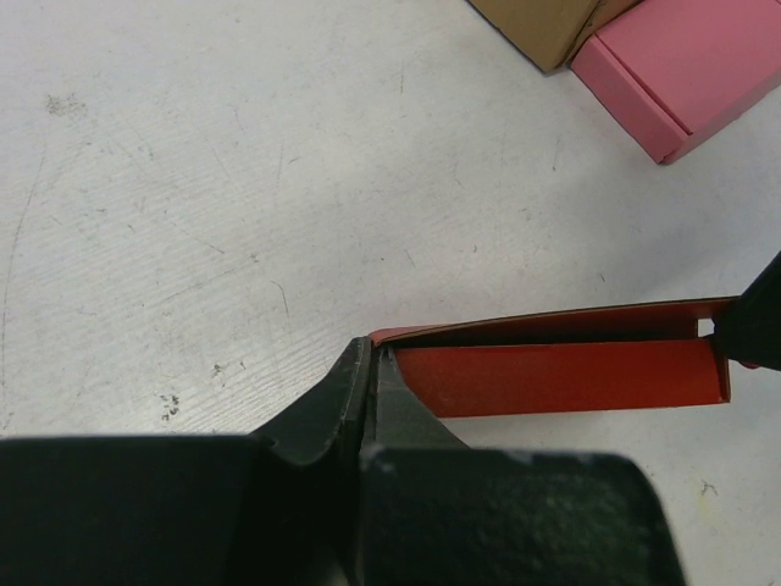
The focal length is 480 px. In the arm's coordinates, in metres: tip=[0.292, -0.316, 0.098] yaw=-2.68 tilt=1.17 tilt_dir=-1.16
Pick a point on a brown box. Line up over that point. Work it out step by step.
Brown box: at (549, 29)
Spot straight below the gripper: (358, 383)
Error right in the picture ≈ 0.101 m
Error up in the picture ≈ 0.196 m
Picture right, in the arm's axes = (cos(yaw), sin(yaw)) = (cos(-2.68), sin(-2.68)) = (-0.895, -0.445)
Picture up, in the arm's axes = (-sin(yaw), cos(yaw)) = (0.445, -0.895)
Move = error right × picture right + error up × picture up = 0.101 × (-0.895, -0.445) + 0.196 × (0.445, -0.895) = (-0.003, -0.220) m
Target = tip + move = (0.292, -0.316) + (-0.003, -0.220) = (0.289, -0.536) m
Length of the move = √((-0.003)² + (-0.220)²) = 0.220 m
Already lined up (within 0.02 m)? 0.220 ≥ 0.02, so no
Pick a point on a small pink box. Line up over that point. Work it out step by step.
Small pink box: at (676, 67)
Spot straight below the gripper: (358, 383)
Error right in the picture ≈ 0.174 m
Error up in the picture ≈ 0.177 m
Picture right, in the arm's axes = (cos(yaw), sin(yaw)) = (cos(-2.68), sin(-2.68)) = (-0.895, -0.445)
Picture up, in the arm's axes = (-sin(yaw), cos(yaw)) = (0.445, -0.895)
Move = error right × picture right + error up × picture up = 0.174 × (-0.895, -0.445) + 0.177 × (0.445, -0.895) = (-0.077, -0.236) m
Target = tip + move = (0.292, -0.316) + (-0.077, -0.236) = (0.215, -0.552) m
Length of the move = √((-0.077)² + (-0.236)²) = 0.248 m
Already lined up (within 0.02 m)? 0.248 ≥ 0.02, so no
